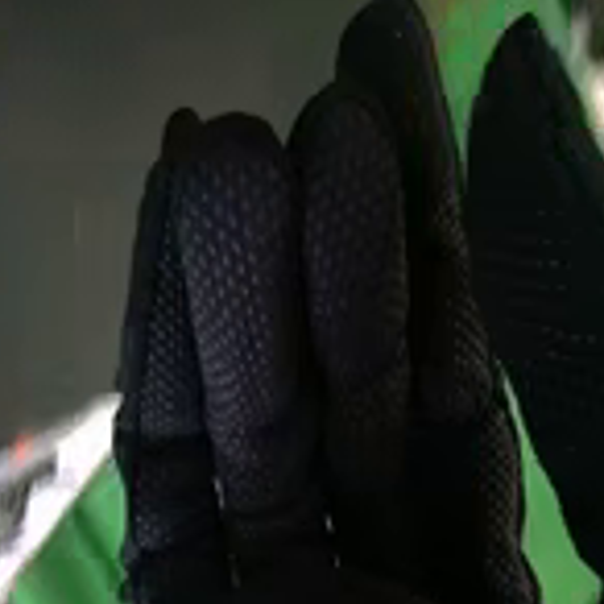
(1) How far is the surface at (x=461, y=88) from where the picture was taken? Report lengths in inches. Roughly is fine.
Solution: about 53 inches
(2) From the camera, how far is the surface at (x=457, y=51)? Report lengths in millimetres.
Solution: about 1348 millimetres
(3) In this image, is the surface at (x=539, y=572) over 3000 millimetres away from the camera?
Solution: no
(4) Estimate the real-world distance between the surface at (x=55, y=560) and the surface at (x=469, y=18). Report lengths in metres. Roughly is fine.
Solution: about 1.54 metres
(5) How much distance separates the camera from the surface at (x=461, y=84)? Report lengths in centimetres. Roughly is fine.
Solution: about 135 centimetres
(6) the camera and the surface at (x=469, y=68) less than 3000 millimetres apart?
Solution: yes
